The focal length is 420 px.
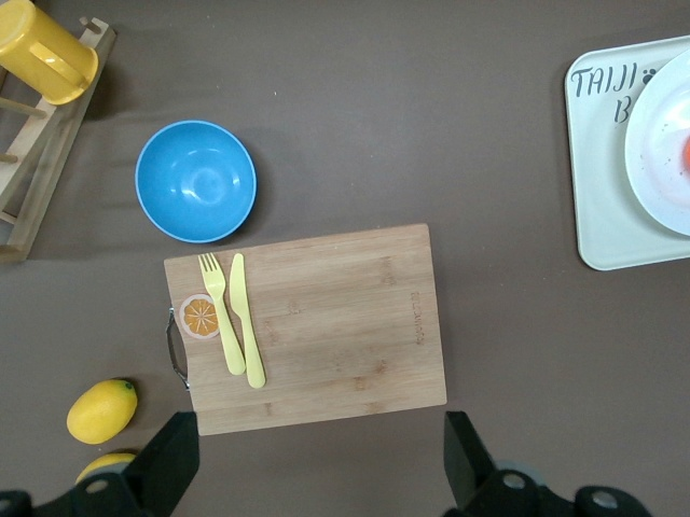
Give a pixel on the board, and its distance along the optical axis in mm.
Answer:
(323, 322), 526 mm

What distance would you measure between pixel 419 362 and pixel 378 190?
8.84 inches

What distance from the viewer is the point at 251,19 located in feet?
1.611

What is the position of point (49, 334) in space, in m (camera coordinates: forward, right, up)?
(0.539, -0.390, -0.093)

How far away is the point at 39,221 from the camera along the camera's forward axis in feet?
1.688

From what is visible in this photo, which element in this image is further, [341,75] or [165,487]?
[341,75]

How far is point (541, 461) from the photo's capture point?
56.7cm

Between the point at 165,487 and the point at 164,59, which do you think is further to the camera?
the point at 164,59

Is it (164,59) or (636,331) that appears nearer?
(164,59)

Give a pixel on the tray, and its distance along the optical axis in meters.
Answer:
[598,194], 0.517 meters

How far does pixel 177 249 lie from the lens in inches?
20.70

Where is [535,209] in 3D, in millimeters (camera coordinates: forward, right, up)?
(523, 235, 67)

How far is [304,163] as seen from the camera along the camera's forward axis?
1.686 feet

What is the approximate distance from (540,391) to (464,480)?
49.7 cm

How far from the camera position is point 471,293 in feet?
1.759

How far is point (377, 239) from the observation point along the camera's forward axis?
0.513 m

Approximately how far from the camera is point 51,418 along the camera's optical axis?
0.554 m

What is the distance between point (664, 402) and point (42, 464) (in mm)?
843

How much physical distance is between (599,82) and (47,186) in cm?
68.0

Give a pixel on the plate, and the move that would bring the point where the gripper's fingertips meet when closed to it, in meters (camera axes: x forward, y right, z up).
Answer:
[658,141], offset (0.345, 0.391, 0.212)
